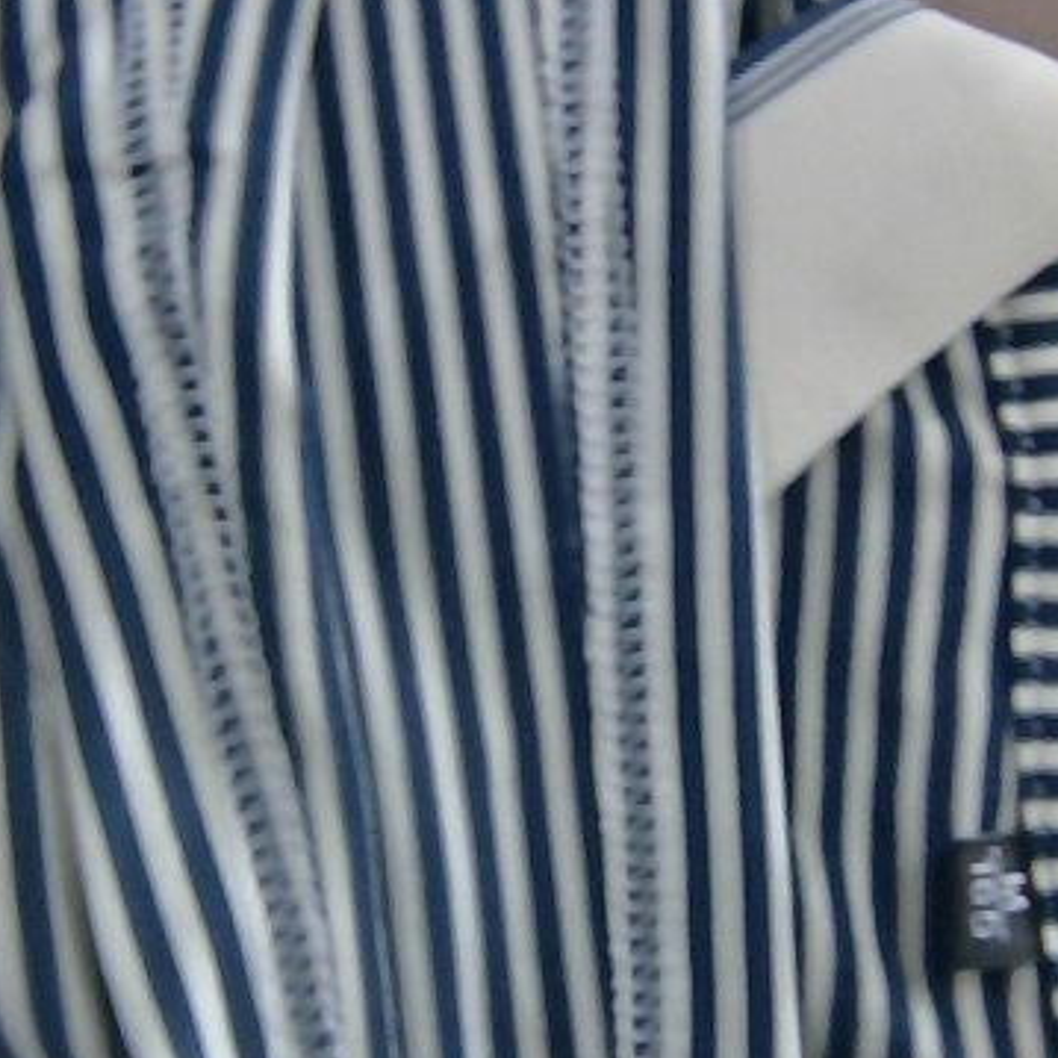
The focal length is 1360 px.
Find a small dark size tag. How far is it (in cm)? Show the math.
Pixel: (994, 935)
Opposite edges: (993, 838), (993, 968)
Apparent size = 968 − 838 = 130 px
True size ≈ 1.5 cm
Distance from the camera = focal length × true size ÷ apparent size = 1360 × 1.5 ÷ 130 = 15.7 cm
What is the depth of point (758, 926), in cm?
15.1
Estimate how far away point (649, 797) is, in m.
0.150
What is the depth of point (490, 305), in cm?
15.0
